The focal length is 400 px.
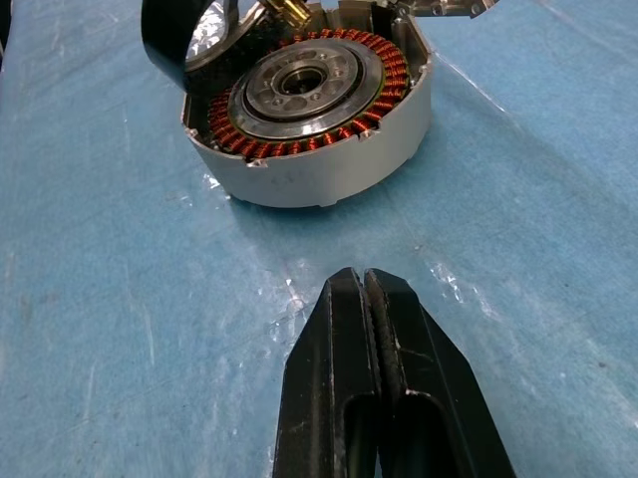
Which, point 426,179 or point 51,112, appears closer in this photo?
point 426,179

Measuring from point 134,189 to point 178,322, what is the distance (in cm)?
8.2

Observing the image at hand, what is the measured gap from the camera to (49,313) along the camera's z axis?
0.16 metres

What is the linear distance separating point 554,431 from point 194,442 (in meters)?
0.10

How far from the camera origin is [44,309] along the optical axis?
0.533 feet

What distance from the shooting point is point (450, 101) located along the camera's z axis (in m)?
0.18

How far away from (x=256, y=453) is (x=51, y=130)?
9.08 inches

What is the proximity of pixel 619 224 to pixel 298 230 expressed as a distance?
110 millimetres

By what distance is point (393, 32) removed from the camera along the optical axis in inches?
6.26

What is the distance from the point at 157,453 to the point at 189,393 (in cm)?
1.9

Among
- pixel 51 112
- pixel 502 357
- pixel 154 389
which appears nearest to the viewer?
pixel 502 357

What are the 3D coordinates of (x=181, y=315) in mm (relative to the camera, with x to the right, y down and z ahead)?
(-50, 28, 148)

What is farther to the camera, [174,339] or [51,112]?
[51,112]

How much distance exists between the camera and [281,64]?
160mm

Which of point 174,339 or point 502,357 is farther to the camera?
point 174,339

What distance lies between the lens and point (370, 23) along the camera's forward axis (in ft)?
0.55

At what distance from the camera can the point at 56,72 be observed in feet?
0.93

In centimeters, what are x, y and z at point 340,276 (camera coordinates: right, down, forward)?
(0.6, 0.8, 8.7)

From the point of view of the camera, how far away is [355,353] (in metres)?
0.07

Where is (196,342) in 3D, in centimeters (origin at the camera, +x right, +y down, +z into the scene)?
(-4.2, 3.6, 14.0)

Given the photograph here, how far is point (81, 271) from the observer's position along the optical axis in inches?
6.74

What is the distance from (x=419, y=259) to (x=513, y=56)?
12.2 cm

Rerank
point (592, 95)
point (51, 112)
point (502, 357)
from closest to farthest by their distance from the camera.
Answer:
point (502, 357)
point (592, 95)
point (51, 112)
